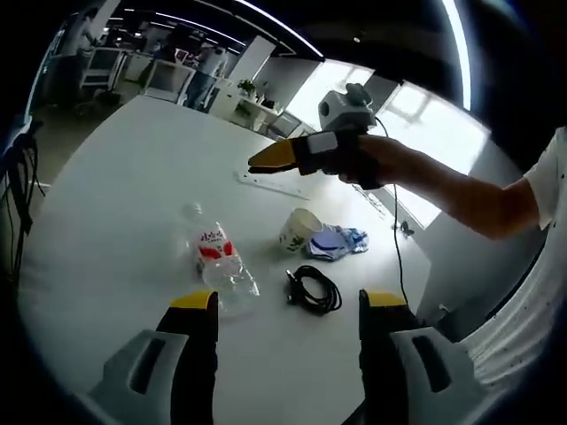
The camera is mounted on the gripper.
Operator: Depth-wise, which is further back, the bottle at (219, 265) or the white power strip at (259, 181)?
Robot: the white power strip
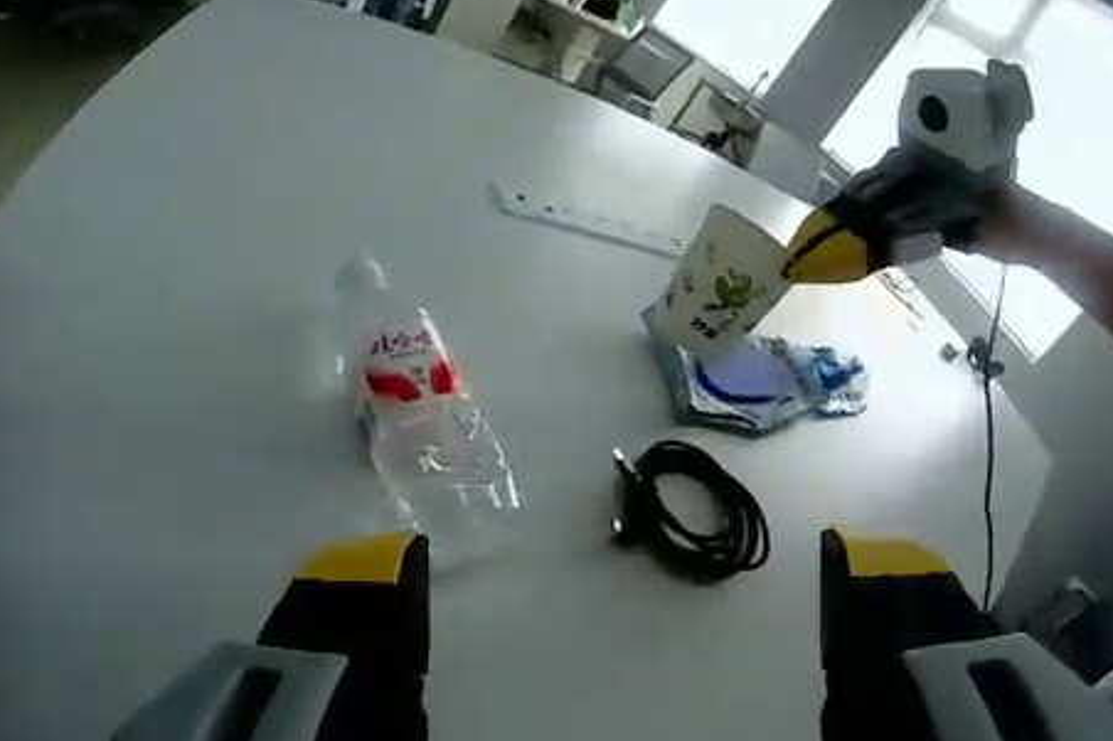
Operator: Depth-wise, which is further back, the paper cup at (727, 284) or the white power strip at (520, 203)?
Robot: the white power strip
